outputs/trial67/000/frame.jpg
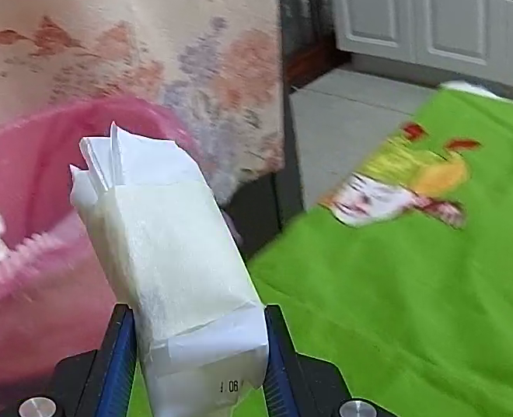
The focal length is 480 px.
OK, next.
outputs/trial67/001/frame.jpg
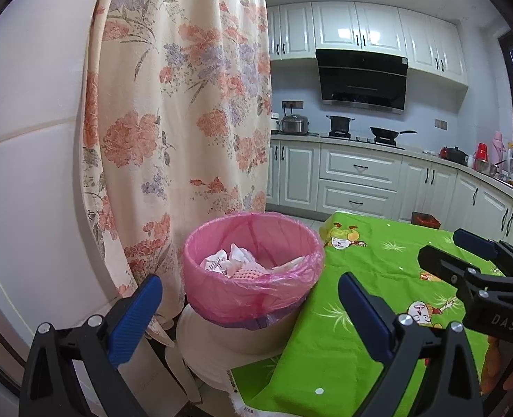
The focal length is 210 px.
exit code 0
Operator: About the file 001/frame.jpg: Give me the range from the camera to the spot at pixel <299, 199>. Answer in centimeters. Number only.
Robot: 203.4
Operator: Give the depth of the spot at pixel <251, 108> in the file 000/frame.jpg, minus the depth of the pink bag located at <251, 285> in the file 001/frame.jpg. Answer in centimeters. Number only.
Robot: 41.9
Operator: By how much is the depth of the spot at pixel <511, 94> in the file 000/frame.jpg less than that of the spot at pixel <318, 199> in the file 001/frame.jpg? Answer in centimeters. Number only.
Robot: 38.9
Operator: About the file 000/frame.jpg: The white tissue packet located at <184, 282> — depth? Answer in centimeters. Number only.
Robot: 11.2
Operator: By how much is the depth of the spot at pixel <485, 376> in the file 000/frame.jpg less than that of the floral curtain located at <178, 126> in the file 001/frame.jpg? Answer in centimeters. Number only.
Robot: 21.6
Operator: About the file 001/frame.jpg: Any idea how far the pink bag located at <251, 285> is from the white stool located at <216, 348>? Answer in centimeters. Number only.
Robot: 22.1
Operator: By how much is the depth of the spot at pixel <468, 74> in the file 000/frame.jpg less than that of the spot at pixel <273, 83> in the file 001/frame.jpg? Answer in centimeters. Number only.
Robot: 62.6
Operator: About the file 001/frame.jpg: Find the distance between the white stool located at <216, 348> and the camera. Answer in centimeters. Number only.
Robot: 36.1
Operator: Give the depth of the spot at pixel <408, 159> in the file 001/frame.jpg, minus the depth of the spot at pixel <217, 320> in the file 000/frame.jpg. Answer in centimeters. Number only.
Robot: 133.5
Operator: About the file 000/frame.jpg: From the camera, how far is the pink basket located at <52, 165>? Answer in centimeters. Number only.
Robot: 39.8
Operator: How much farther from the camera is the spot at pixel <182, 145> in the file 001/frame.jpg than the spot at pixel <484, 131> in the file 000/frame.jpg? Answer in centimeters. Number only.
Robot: 6.3
